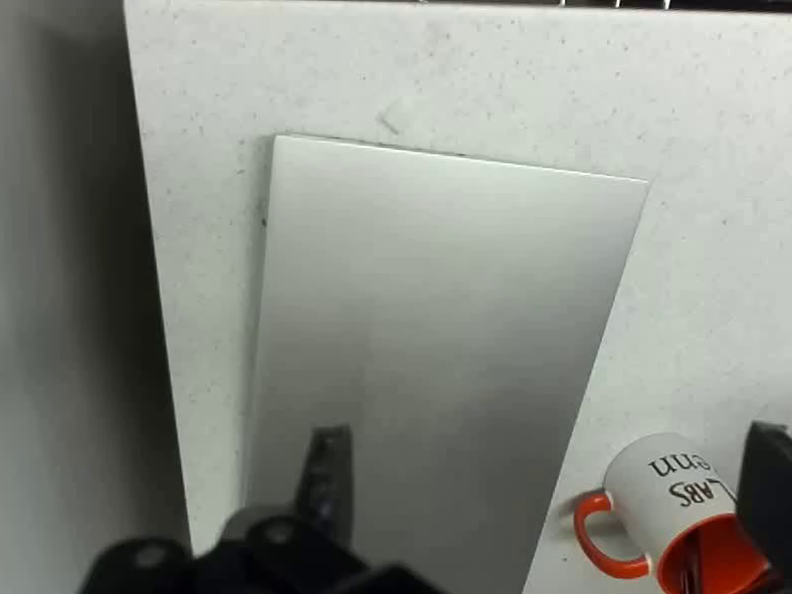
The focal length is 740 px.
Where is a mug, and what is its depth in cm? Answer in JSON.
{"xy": [667, 496], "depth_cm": 53.2}
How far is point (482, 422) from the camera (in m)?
0.528
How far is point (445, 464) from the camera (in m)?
0.541
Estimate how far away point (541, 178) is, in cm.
45.0
